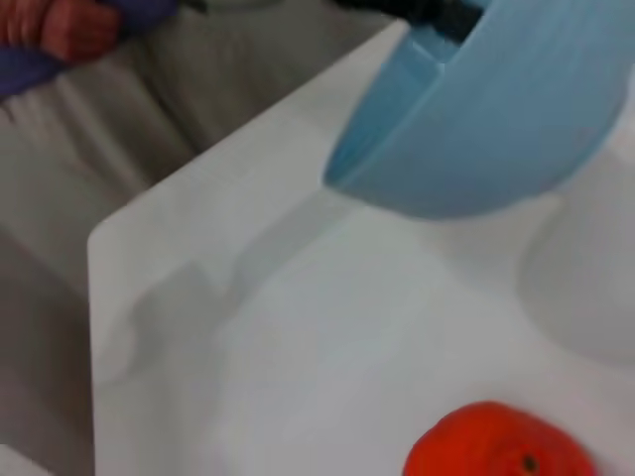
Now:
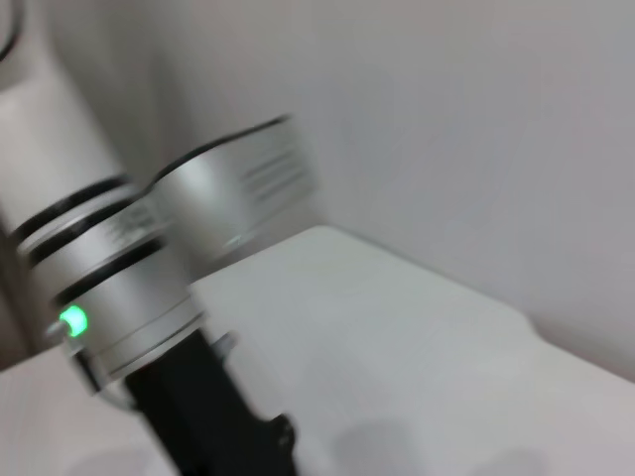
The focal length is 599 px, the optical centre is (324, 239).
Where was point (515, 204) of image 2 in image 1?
out of view
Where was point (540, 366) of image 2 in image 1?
out of view
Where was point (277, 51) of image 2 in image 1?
out of view
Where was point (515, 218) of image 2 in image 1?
out of view
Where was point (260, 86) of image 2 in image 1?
out of view
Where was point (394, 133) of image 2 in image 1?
out of view
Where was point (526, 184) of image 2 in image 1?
out of view
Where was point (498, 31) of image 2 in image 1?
out of view
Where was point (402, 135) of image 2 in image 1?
out of view
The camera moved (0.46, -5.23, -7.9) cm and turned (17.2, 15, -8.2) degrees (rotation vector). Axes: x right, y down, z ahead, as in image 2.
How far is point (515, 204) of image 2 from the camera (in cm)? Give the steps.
Match in image 1: out of view, so can't triangulate
Depth by eye: about 56.1 cm
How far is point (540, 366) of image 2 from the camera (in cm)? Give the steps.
Match in image 1: out of view, so can't triangulate
Depth by eye: about 50.9 cm
